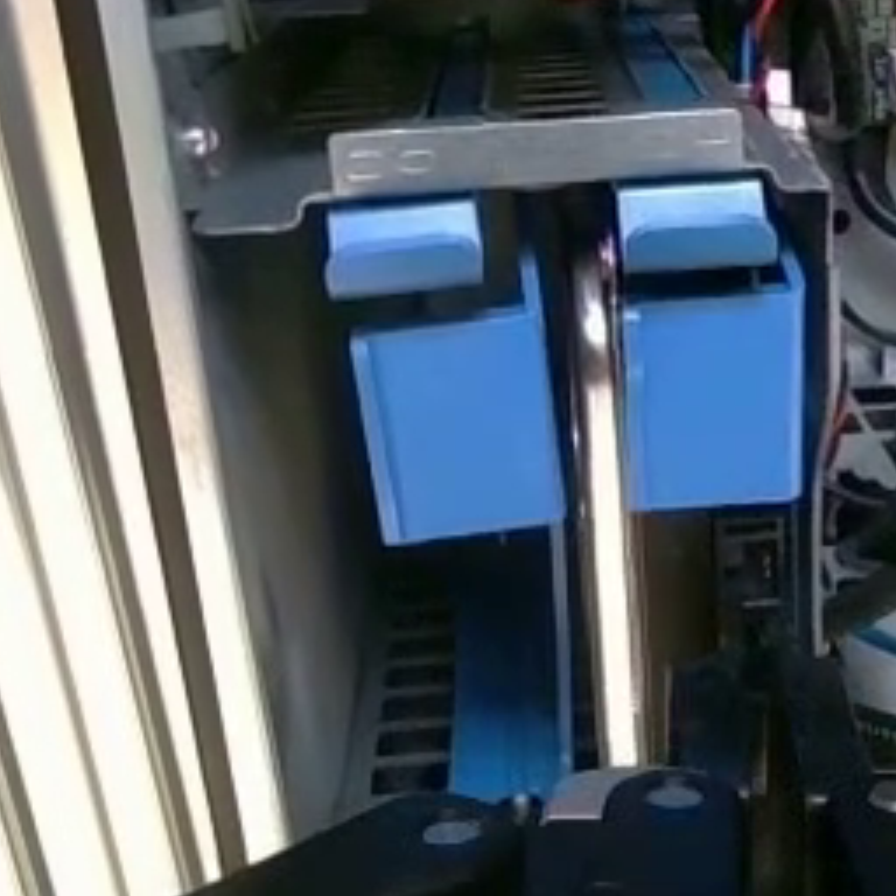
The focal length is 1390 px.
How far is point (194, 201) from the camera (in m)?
0.140
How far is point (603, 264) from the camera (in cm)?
15.9
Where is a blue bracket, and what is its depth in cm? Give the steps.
Location: (708, 274)
Endpoints: (623, 348), (804, 341)
Span in the image = sqrt((804 - 623)^2 + (348 - 341)^2) = 181 px
Real span ≈ 2.1 cm
Depth = focal length * real span / span in the image = 1390 * 2.1 / 181 = 16.1 cm
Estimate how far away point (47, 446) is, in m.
0.329
